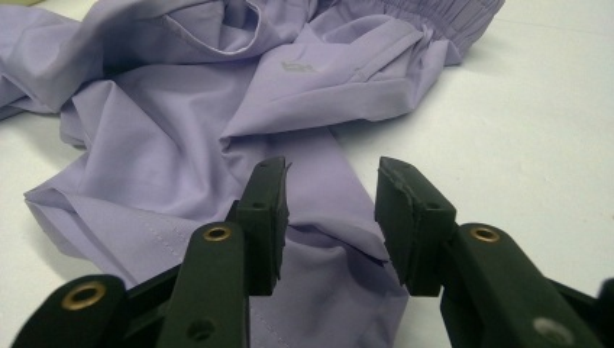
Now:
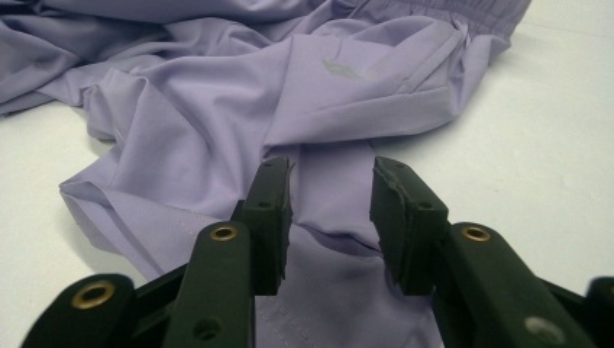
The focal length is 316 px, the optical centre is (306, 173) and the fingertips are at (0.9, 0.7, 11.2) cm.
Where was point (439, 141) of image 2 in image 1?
[399, 132]
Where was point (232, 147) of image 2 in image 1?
[201, 147]
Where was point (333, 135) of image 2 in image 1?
[287, 124]
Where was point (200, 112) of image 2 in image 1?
[169, 114]
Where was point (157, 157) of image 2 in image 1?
[124, 161]
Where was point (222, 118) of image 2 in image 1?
[191, 119]
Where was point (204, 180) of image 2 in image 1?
[174, 182]
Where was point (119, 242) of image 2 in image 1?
[85, 247]
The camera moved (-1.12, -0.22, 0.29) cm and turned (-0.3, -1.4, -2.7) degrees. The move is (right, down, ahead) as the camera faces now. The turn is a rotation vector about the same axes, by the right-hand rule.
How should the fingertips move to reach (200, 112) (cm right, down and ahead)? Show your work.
Same point in image 1: (169, 114)
Lens distortion: small
Corrected for the turn = (169, 114) rotated by (0.3, 1.4, 2.7) degrees = (181, 107)
Parallax in x = 181 - 200 = -19 px
Pixels from centre = 181 - 306 = -125 px
Depth = (focal length × move right - pixels from centre × move ahead) / parallax = (316 × (-1.12) - (-125) × 0.29) / (-19) = (-353.92 - (-36.25)) / (-19) = -317.67 / (-19) = 16.7 cm
Right of the camera = (x - centre x) × depth / focal length = (200 - 306) × 16.7 / 316 = -5.6 cm
Down from the camera = (y - centre y) × depth / focal length = (112 - 173) × 16.7 / 316 = -3.2 cm
From the fingertips = (right, down, depth) - fingertips = (-5.6, -3.2, 16.7) - (0.9, 0.7, 11.2) = (-6.5, -3.9, 5.5) cm
Would the fingertips close on that exact spot? no
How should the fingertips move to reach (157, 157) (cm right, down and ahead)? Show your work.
Same point in image 1: (124, 161)
Lens distortion: small
Corrected for the turn = (124, 161) rotated by (0.3, 1.4, 2.7) degrees = (135, 151)
Parallax in x = 135 - 157 = -22 px
Pixels from centre = 135 - 306 = -171 px
Depth = (focal length × move right - pixels from centre × move ahead) / parallax = (316 × (-1.12) - (-171) × 0.29) / (-22) = (-353.92 - (-49.59)) / (-22) = -304.33 / (-22) = 13.8 cm
Right of the camera = (x - centre x) × depth / focal length = (157 - 306) × 13.8 / 316 = -6.5 cm
Down from the camera = (y - centre y) × depth / focal length = (157 - 173) × 13.8 / 316 = -0.7 cm
From the fingertips = (right, down, depth) - fingertips = (-6.5, -0.7, 13.8) - (0.9, 0.7, 11.2) = (-7.4, -1.4, 2.6) cm
Would the fingertips close on that exact spot? no
